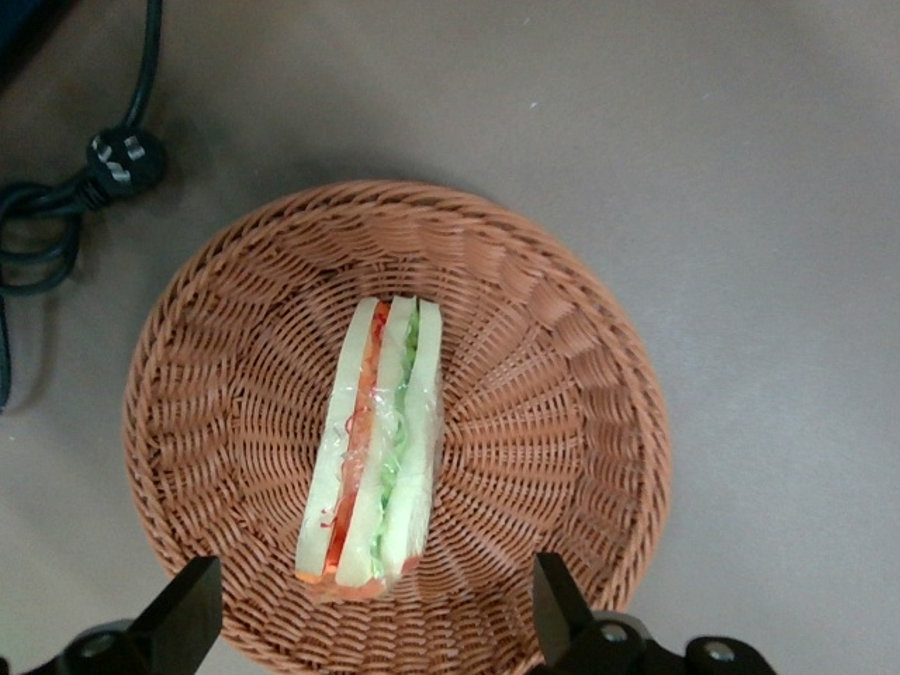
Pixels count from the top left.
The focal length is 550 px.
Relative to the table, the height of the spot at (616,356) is fifty-two millimetres.
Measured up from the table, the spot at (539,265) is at fifty-four millimetres.
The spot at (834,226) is zero millimetres above the table.
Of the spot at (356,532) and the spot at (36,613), the spot at (36,613) is lower.
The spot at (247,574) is thirty-seven millimetres above the table.
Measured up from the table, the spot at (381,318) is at thirty-six millimetres.
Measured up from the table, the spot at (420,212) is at fifty-five millimetres.
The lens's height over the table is three hundred seventeen millimetres.
